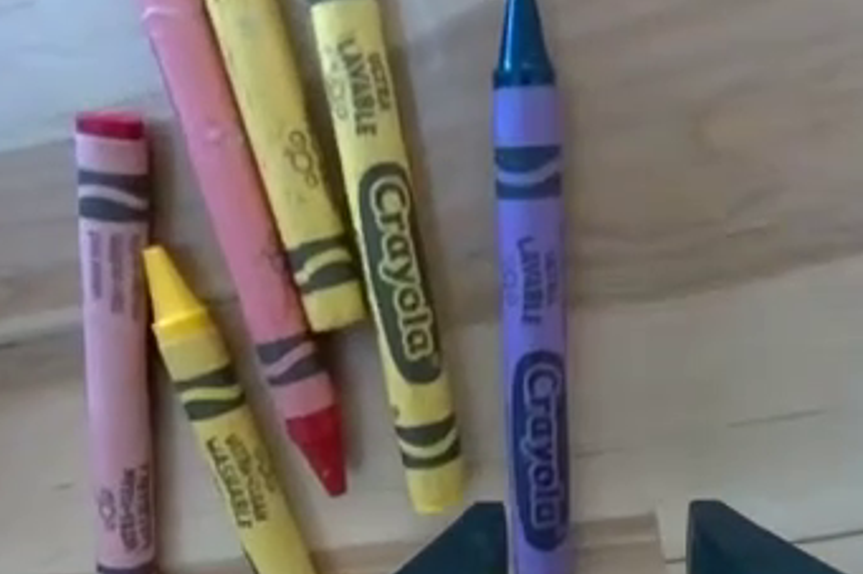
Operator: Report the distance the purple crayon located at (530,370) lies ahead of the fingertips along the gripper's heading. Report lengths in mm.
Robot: 10 mm
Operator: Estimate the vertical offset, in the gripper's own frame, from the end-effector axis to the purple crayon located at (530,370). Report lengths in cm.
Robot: Up by 2.1 cm
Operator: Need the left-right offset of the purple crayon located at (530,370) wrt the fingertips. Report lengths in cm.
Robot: Left by 1.0 cm
